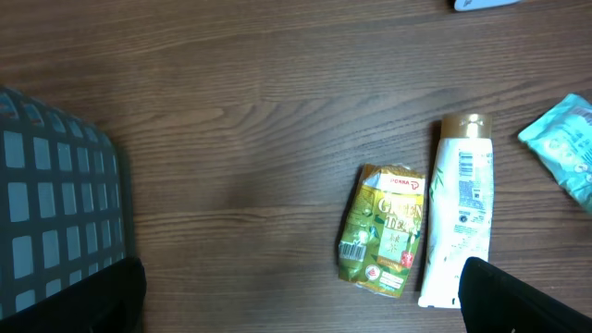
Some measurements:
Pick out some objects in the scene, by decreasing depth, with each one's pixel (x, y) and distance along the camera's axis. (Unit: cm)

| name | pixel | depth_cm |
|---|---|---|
| light blue plastic packet | [561, 138] | 32.1 |
| green tea carton | [378, 245] | 31.0 |
| white tube | [462, 189] | 30.5 |
| gray plastic basket | [62, 221] | 23.4 |

